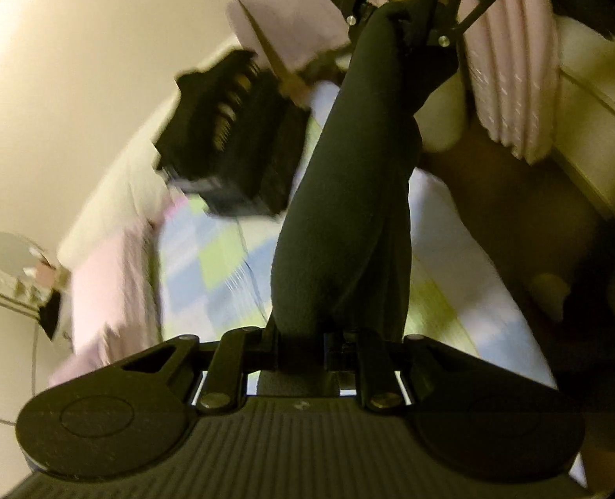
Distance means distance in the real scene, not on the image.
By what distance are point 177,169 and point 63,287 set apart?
1617 mm

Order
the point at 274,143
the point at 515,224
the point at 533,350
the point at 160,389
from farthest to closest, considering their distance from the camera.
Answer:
the point at 515,224 > the point at 274,143 > the point at 533,350 > the point at 160,389

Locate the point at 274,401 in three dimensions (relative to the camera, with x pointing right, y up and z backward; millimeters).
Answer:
(-8, -38, -65)

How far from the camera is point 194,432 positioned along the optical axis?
0.05 metres

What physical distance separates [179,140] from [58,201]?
1.24m

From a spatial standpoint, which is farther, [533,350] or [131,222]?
[131,222]

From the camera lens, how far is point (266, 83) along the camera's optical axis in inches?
21.72

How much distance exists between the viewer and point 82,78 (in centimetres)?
69.4

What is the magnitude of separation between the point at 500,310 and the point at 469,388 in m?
0.44

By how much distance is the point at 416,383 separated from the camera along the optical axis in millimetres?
74

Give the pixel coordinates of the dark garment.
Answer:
(346, 200)

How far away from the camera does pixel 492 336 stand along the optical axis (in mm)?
393

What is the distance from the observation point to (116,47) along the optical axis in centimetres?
65.9

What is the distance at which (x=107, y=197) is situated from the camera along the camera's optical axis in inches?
38.55

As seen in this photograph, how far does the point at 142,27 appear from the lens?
640 mm

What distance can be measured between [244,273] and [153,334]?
16.71 inches

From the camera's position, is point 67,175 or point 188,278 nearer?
point 188,278

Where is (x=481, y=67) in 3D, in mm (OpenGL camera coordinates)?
(529, 550, -636)
